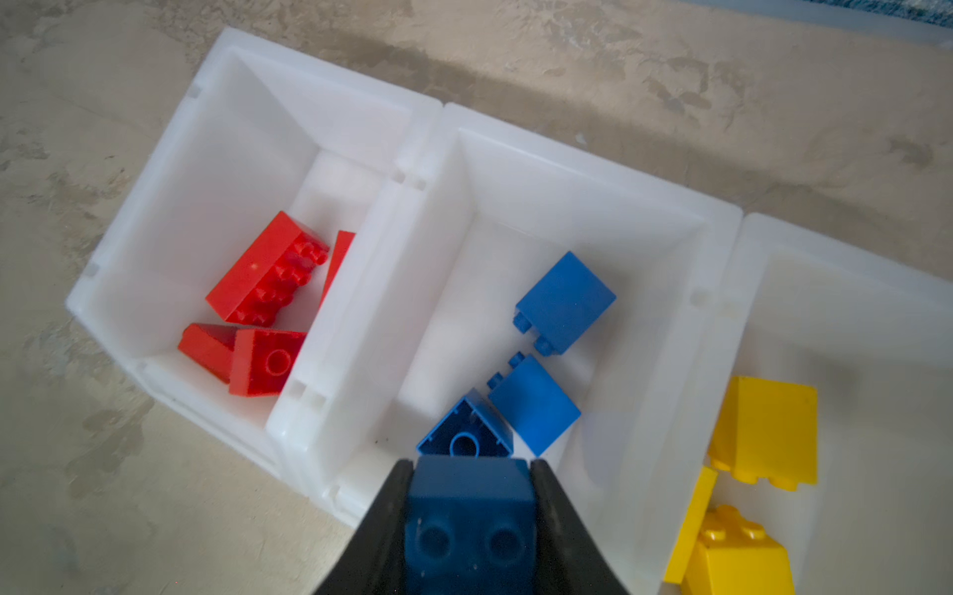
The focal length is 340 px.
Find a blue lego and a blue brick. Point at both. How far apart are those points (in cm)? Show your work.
Blue lego: at (571, 298), depth ≈ 16.8 cm
Blue brick: at (531, 401), depth ≈ 17.3 cm
Difference across the image ≈ 5.3 cm
Depth difference = 17.3 - 16.8 = 0.5 cm
Total distance = √(difference across the image² + depth difference²) = √(5.3² + 0.5²) = 5.3 cm
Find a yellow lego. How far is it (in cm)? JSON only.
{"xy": [766, 428], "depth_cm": 14.8}
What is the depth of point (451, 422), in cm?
16.0
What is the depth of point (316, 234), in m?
0.226
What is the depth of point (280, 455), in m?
0.140
